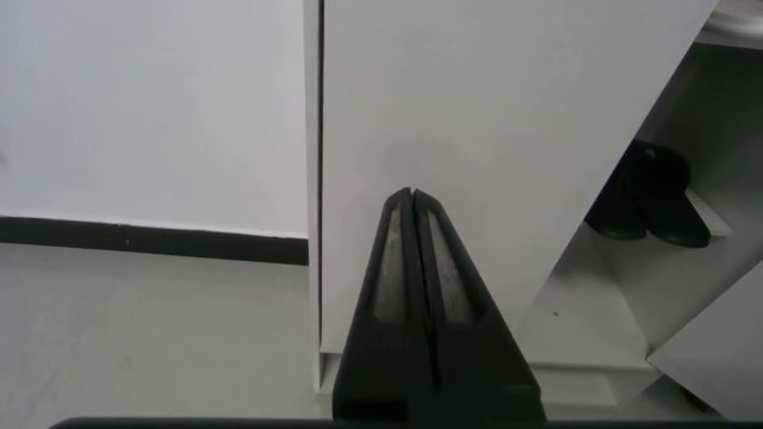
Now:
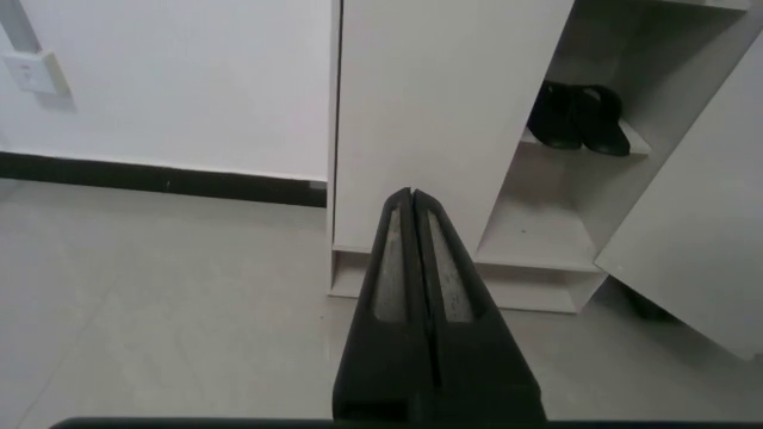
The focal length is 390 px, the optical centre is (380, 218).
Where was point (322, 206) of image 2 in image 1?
[310, 266]
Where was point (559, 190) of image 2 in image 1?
[595, 252]
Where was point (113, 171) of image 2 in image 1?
[60, 227]
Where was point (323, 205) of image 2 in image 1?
[312, 265]
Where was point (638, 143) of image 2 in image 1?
[715, 225]
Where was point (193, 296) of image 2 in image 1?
[147, 395]
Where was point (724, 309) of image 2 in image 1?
out of view
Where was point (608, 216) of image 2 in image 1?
[665, 301]
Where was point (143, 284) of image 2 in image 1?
[85, 379]
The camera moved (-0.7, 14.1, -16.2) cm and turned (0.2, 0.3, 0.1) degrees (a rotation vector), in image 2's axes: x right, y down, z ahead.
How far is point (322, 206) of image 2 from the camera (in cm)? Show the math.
Match in image 1: (310, 266)
Lens distortion: small
Corrected for the turn = (310, 266) rotated by (-0.2, -0.3, -0.1) degrees = (308, 268)
Parallax in y = 268 − 206 = 62 px
Pixels from centre = 268 − 218 = 50 px
Depth = (focal length × move down − pixels from centre × move ahead) ÷ parallax = (390 × 14.1 − 50 × (-16.2)) ÷ 62 = (5499 − (-810)) ÷ 62 = 6309 ÷ 62 = 101.8 cm
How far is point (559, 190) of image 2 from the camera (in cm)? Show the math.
Match in image 1: (595, 252)
Lens distortion: small
Corrected for the turn = (595, 252) rotated by (-0.2, -0.3, -0.1) degrees = (592, 253)
Parallax in y = 253 − 190 = 63 px
Pixels from centre = 253 − 218 = 35 px
Depth = (focal length × move down − pixels from centre × move ahead) ÷ parallax = (390 × 14.1 − 35 × (-16.2)) ÷ 63 = (5499 − (-567)) ÷ 63 = 6066 ÷ 63 = 96.3 cm
